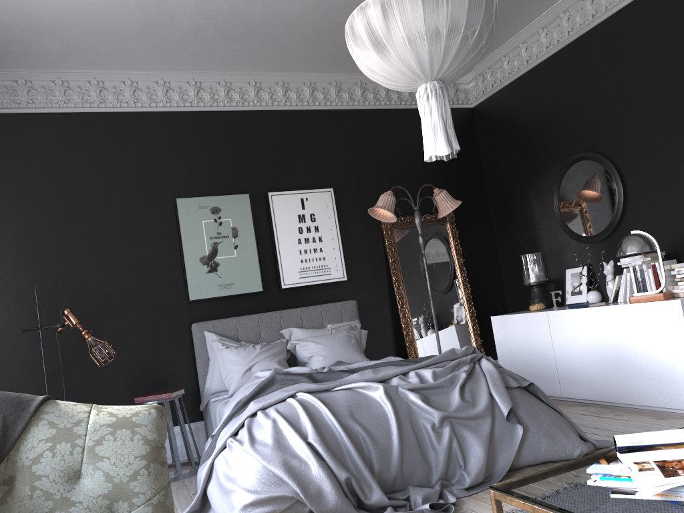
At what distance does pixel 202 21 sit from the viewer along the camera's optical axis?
17.2 ft

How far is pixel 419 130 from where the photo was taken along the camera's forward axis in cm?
727

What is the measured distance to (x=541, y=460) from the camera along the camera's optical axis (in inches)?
149

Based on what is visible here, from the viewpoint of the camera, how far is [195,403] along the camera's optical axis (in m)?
5.90

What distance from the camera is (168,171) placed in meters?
6.10

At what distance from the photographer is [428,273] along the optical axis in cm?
628

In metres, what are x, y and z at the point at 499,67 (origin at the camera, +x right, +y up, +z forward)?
(1.85, 2.37, 6.98)

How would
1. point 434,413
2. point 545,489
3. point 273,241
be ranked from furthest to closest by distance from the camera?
point 273,241, point 434,413, point 545,489

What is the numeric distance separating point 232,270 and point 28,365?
2.06 m

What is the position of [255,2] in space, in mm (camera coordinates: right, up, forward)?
(-741, 2280, 5075)

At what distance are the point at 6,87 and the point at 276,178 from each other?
8.92ft

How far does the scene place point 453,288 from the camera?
277 inches

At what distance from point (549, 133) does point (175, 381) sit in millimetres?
4700

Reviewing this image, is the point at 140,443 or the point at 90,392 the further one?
the point at 90,392

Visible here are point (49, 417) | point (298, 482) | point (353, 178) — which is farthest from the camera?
point (353, 178)

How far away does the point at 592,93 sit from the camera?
19.0ft

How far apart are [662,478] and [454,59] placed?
210 centimetres

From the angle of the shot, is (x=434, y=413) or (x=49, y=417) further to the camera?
(x=434, y=413)

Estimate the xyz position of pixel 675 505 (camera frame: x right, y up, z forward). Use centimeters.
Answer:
(82, -59, 146)

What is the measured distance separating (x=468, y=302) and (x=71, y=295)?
14.1 ft

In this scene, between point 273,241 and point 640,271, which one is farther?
point 273,241

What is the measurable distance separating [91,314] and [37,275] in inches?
23.4

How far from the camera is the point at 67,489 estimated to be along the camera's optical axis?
1796 mm
